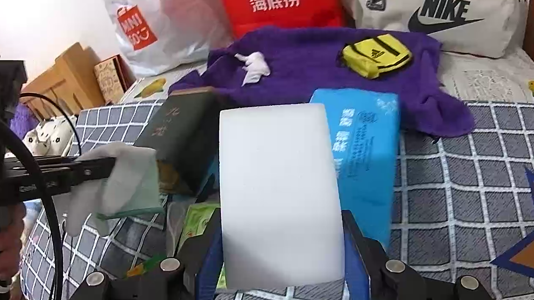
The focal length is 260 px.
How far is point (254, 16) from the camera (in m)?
0.459
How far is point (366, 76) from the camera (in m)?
0.337
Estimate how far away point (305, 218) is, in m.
0.099
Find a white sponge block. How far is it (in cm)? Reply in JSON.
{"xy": [280, 209], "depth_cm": 9.9}
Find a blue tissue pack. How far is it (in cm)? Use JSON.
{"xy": [363, 119], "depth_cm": 21.1}
